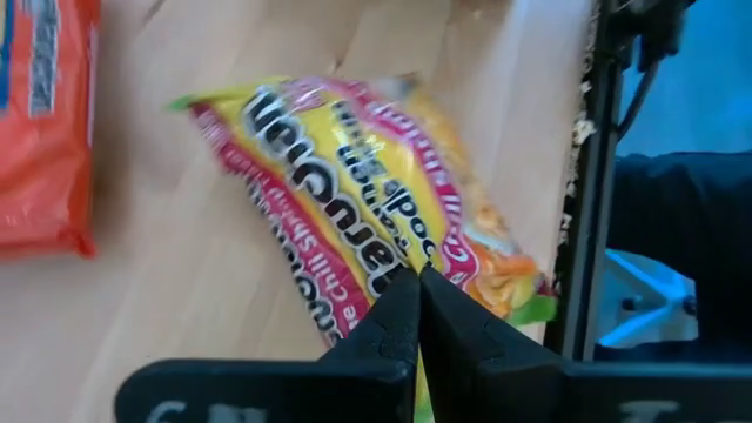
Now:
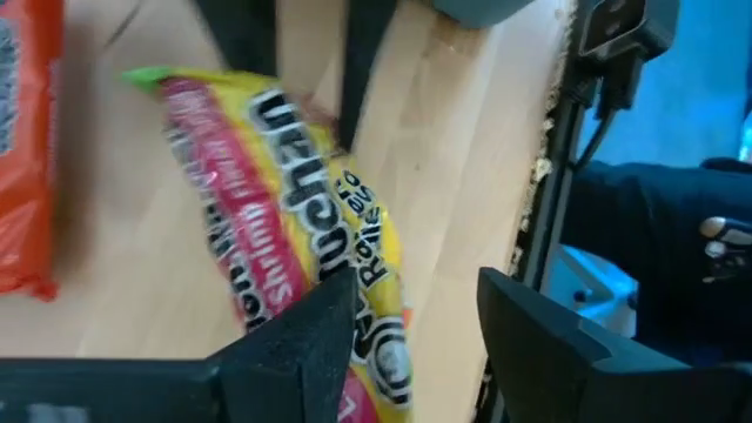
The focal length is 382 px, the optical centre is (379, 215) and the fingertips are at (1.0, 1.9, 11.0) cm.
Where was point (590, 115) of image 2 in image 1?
[630, 73]
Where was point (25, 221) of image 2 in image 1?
[67, 174]
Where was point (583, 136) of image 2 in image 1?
[624, 98]
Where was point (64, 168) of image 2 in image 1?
[100, 134]
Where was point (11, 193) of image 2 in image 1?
[52, 148]
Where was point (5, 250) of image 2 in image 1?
[48, 202]
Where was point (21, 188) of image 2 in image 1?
[62, 144]
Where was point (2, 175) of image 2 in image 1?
[45, 132]
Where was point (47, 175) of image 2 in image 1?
[87, 134]
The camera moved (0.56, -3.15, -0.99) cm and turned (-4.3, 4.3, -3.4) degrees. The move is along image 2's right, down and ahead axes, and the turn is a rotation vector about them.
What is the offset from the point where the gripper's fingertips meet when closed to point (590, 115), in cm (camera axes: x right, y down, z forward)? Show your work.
Same point in image 1: (630, 73)
Lens distortion: small
Corrected for the turn = (630, 73) rotated by (4.3, -4.3, 3.4) degrees = (606, 61)
Disparity in y = 61 − 115 = -54 px
Pixels from centre = 61 − 215 = -154 px
Depth = (focal length × move down − pixels from centre × move ahead) ÷ disparity = (382 × (-3.15) − (-154) × (-0.99)) ÷ (-54) = (-1203.3 − 152.46) ÷ (-54) = -1355.76 ÷ (-54) = 25.1 cm
Right of the camera ≈ 14.1 cm
Down from the camera ≈ -6.6 cm
From the fingertips = (right, down, depth) − fingertips = (14.1, -6.6, 25.1) − (1.0, 1.9, 11.0) = (13.1, -8.5, 14.1) cm
Is that point where the fingertips would close? no
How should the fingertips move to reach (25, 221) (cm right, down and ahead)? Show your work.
Same point in image 1: (67, 174)
Lens distortion: small
Corrected for the turn = (67, 174) rotated by (4.3, -4.3, 3.4) degrees = (15, 120)
Disparity in y = 120 − 221 = -101 px
Pixels from centre = 120 − 215 = -95 px
Depth = (focal length × move down − pixels from centre × move ahead) ÷ disparity = (382 × (-3.15) − (-95) × (-0.99)) ÷ (-101) = (-1203.3 − 94.05) ÷ (-101) = -1297.35 ÷ (-101) = 12.8 cm
Right of the camera = (x − centre x) × depth ÷ focal length = (25 − 379) × 12.8 ÷ 382 = -11.9 cm
Down from the camera = (y − centre y) × depth ÷ focal length = (221 − 215) × 12.8 ÷ 382 = 0.2 cm
From the fingertips = (right, down, depth) − fingertips = (-11.9, 0.2, 12.8) − (1.0, 1.9, 11.0) = (-12.9, -1.7, 1.8) cm
Is that point where the fingertips would close? no
